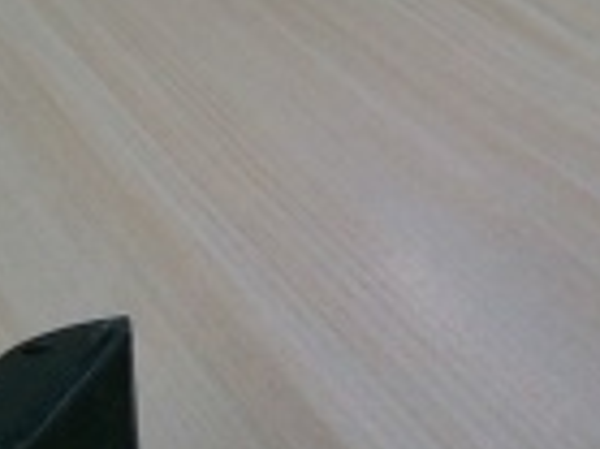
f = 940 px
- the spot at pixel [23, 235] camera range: 18.4 centimetres
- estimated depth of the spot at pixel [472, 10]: 20.5 centimetres
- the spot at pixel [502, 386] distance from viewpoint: 14.4 centimetres
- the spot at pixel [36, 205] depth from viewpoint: 18.9 centimetres
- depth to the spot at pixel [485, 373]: 14.6 centimetres
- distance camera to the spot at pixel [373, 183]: 17.7 centimetres
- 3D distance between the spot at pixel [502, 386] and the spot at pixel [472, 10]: 9.5 centimetres
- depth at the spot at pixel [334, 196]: 17.7 centimetres
